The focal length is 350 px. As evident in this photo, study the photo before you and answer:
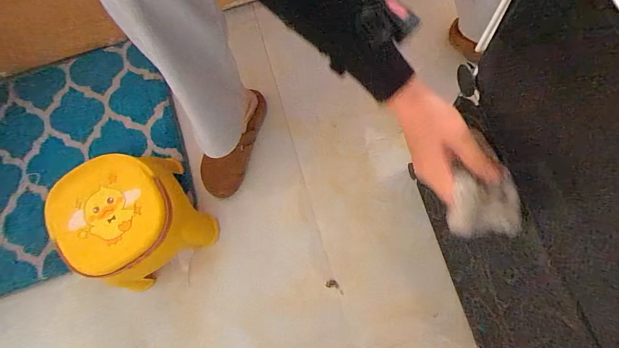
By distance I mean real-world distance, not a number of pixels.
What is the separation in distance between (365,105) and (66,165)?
30.22 inches

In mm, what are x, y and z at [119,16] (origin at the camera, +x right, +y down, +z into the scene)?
(-213, -177, 396)

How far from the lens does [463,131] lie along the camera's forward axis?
0.345m

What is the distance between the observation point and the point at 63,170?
2.918 ft

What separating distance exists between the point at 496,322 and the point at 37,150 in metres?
0.985

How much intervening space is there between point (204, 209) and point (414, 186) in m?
0.439

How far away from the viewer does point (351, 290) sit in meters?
0.677

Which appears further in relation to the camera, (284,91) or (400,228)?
(284,91)

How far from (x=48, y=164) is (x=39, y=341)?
39.3cm

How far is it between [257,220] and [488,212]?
1.651 ft

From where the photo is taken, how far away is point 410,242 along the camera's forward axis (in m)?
0.695

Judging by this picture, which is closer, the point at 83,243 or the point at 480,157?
the point at 480,157

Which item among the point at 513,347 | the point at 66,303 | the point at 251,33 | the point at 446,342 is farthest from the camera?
the point at 251,33

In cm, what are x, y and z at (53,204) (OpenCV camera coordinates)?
(-40.1, 4.7, 56.0)

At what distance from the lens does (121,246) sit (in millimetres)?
569

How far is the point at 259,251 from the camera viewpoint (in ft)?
2.382

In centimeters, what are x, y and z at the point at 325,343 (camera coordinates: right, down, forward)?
(3.0, 31.8, 65.6)

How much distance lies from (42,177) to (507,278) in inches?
37.16

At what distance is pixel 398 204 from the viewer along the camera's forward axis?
725mm

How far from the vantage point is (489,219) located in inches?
13.38

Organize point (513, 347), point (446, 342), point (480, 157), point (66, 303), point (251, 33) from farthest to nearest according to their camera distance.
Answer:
point (251, 33), point (66, 303), point (446, 342), point (513, 347), point (480, 157)

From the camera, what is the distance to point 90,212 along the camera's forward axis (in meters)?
0.580

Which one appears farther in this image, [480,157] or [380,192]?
[380,192]
